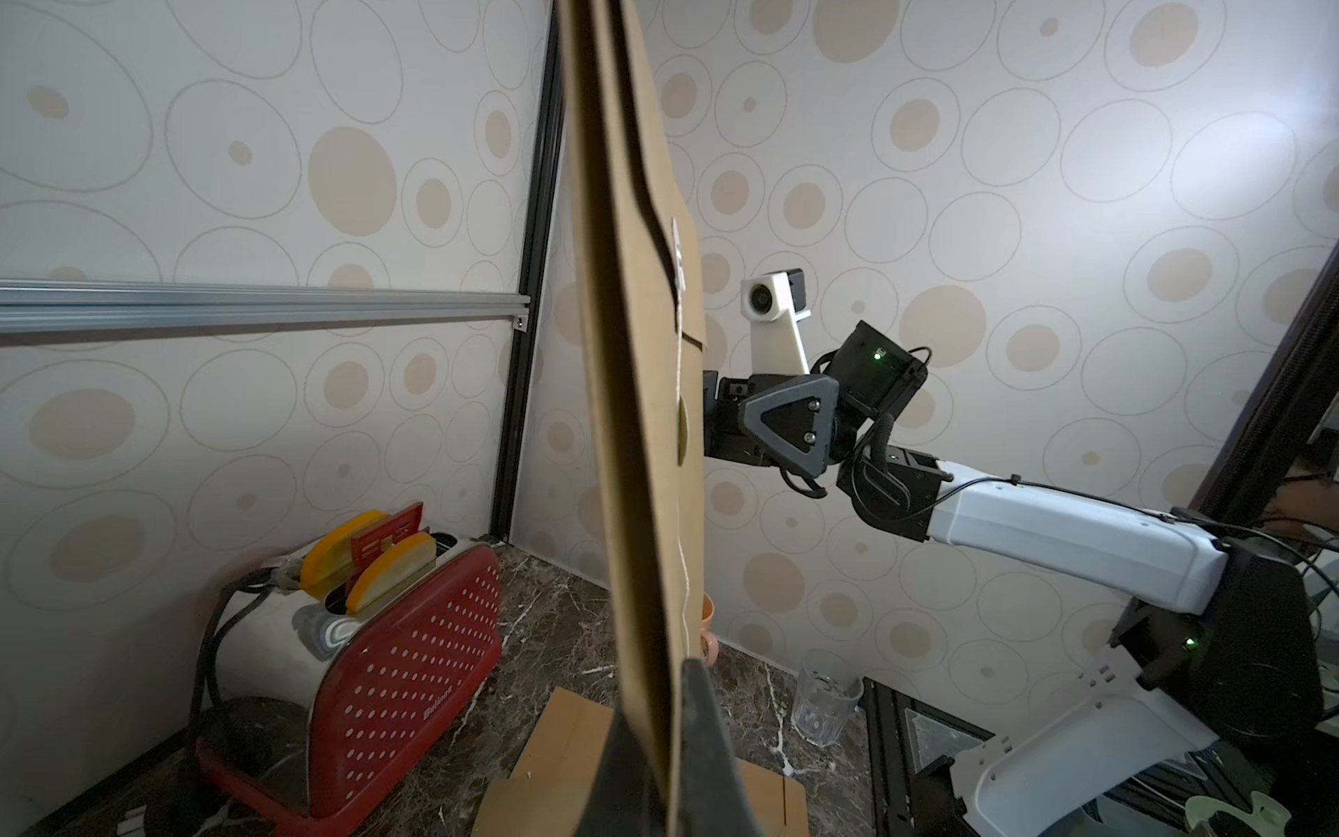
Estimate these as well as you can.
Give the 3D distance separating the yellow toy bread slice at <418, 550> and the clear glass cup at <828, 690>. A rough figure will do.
Looks like 59 centimeters.
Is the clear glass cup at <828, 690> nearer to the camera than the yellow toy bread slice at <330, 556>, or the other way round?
That's the yellow toy bread slice.
